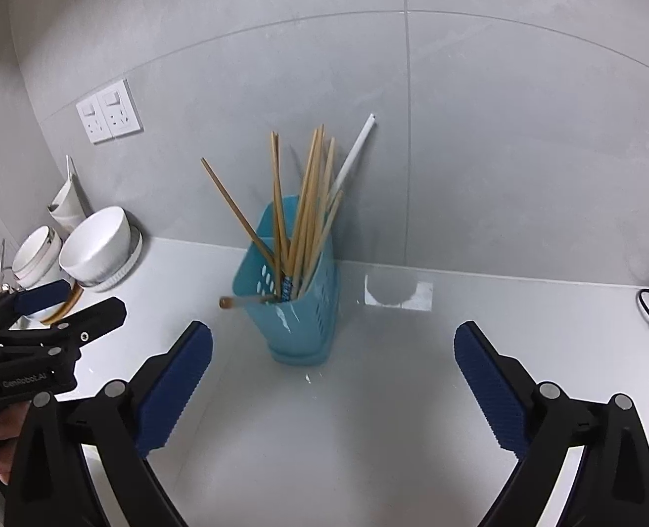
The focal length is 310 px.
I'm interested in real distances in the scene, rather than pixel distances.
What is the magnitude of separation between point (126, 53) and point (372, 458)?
1.891ft

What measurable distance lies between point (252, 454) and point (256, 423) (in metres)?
0.038

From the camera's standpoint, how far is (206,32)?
24.4 centimetres

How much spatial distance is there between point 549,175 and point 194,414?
501 millimetres

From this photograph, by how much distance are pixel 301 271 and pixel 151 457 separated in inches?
12.13

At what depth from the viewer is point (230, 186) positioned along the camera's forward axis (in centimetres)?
40.9

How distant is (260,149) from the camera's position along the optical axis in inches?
13.70

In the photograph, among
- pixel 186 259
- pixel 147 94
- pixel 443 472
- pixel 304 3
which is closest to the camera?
pixel 304 3

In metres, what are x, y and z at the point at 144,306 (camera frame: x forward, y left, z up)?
(0.447, 0.304, -0.076)

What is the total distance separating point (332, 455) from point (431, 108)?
36.6 cm

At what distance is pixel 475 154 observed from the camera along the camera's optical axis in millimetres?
277

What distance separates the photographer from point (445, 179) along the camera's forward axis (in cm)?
31.1

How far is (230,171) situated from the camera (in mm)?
387

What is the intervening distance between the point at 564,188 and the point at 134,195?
2.217ft

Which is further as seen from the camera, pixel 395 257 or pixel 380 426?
pixel 395 257

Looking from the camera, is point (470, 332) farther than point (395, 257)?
No

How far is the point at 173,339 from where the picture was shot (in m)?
0.399

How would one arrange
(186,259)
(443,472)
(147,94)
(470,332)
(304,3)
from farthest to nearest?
(186,259) > (147,94) > (443,472) > (304,3) > (470,332)

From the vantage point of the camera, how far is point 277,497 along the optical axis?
246mm

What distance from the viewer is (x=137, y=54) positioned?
0.273 m

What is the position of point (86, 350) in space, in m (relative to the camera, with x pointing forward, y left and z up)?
(0.391, 0.409, -0.157)

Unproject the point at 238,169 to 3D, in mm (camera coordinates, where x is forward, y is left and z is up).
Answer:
(382, 116, 124)
